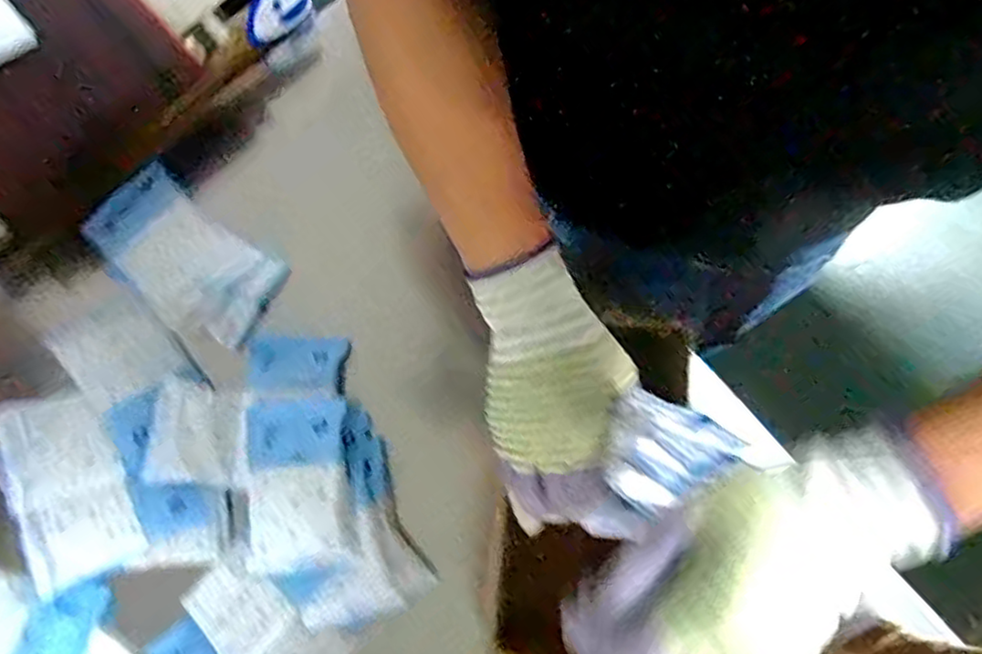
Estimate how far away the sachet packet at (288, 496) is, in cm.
53.2
